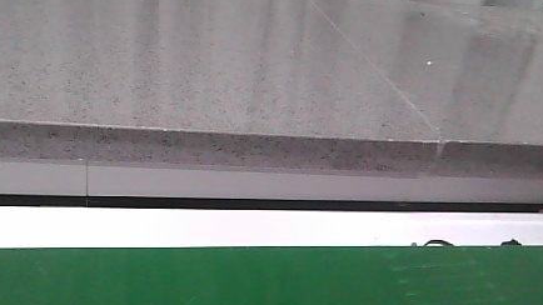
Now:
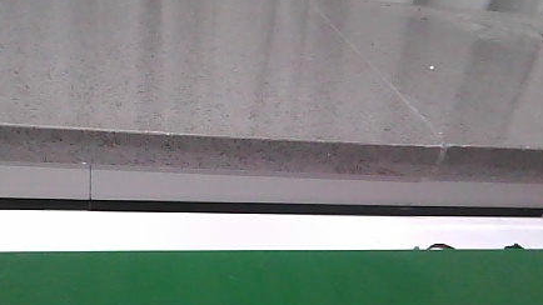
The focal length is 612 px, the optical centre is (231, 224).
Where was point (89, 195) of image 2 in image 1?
[85, 191]
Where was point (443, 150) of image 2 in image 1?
[440, 146]
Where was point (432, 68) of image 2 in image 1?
[429, 63]
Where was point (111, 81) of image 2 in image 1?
[108, 77]
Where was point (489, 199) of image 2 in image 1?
[487, 195]
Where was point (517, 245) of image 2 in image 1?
[514, 241]
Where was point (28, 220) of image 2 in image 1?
[25, 217]
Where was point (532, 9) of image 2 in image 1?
[530, 4]
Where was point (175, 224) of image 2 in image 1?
[173, 220]
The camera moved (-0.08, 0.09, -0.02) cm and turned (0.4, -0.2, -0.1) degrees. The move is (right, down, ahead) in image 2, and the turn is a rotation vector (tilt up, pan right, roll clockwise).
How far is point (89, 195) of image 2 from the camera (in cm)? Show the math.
Match in image 1: (85, 191)
Lens distortion: small
With the camera's turn undone = (85, 191) rotated by (-0.4, 0.2, 0.1) degrees = (87, 195)
Disparity in x = 87 - 89 = -2 px, too small to triangulate
Estimated depth ≈ 64.8 cm
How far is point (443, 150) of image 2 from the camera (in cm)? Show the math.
Match in image 1: (440, 146)
Lens distortion: small
With the camera's turn undone = (440, 146) rotated by (-0.4, 0.2, 0.1) degrees = (442, 151)
Disparity in x = 442 - 443 = -1 px, too small to triangulate
Estimated depth ≈ 66.7 cm
